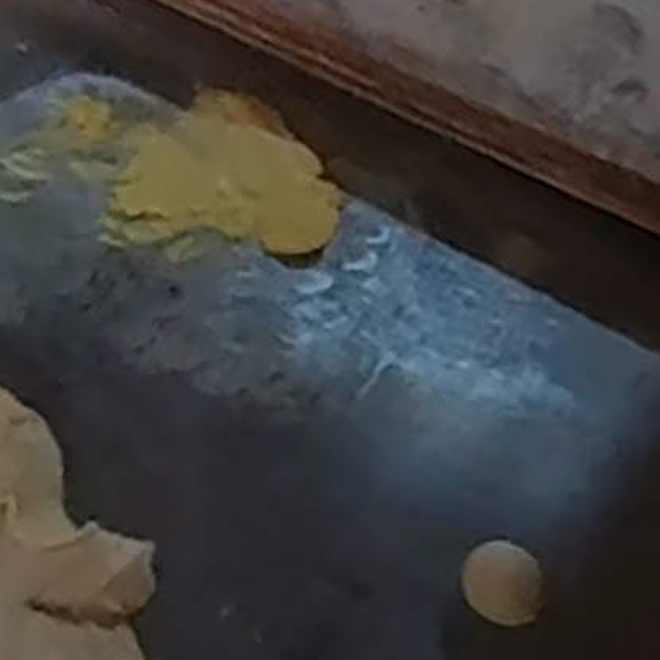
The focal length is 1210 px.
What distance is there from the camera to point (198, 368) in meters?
0.555

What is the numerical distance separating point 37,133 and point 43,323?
0.109 m

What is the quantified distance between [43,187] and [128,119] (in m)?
0.058

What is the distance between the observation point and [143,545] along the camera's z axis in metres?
0.500

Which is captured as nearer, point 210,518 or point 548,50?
point 210,518

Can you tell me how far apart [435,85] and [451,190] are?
2.99 inches

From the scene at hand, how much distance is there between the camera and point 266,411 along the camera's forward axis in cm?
55.3

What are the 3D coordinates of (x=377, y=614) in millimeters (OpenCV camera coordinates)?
(19, 121, 526)

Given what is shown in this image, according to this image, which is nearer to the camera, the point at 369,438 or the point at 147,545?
the point at 147,545

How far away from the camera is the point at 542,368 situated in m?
0.580

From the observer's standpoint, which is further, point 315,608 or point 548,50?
point 548,50

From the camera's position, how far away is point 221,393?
0.552m

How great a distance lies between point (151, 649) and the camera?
502mm

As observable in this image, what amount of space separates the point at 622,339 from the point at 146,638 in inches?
10.17

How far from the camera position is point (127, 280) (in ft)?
1.861

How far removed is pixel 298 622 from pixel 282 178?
8.41 inches

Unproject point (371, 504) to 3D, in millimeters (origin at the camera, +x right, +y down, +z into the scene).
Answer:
(17, 77, 547)

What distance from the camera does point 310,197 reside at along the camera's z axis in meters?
0.598

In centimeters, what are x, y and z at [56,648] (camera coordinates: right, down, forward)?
(-10.8, 12.6, 47.1)

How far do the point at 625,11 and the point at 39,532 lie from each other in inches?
15.06

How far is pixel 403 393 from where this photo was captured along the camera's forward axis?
22.33 inches
